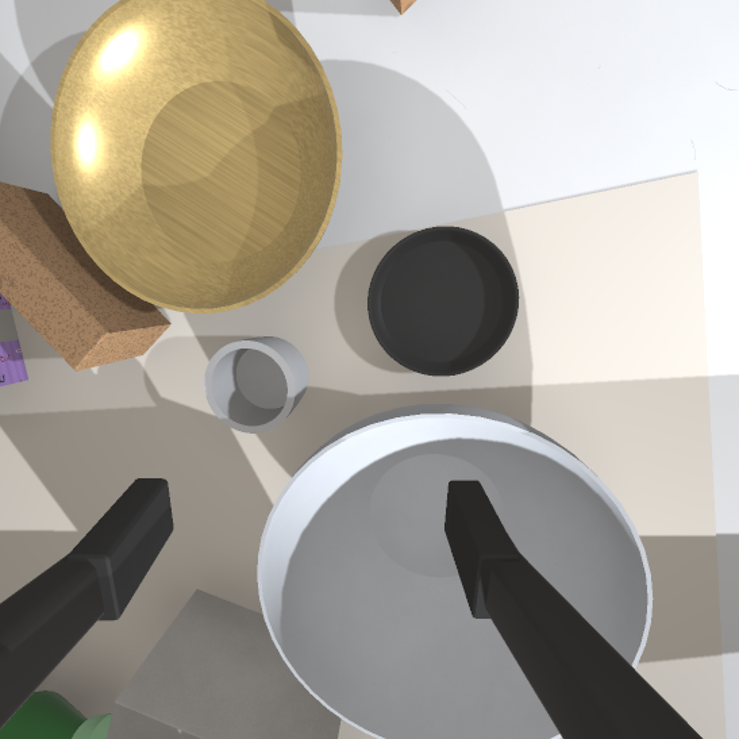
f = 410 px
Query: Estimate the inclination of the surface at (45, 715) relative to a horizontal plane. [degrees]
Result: 75
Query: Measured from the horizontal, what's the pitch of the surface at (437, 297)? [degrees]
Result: 0
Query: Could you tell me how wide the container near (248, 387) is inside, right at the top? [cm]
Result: 3.5
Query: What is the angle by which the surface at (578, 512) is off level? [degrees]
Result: 54
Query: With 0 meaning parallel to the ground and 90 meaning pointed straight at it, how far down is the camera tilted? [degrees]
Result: 77
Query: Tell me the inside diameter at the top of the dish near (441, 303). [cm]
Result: 6.3
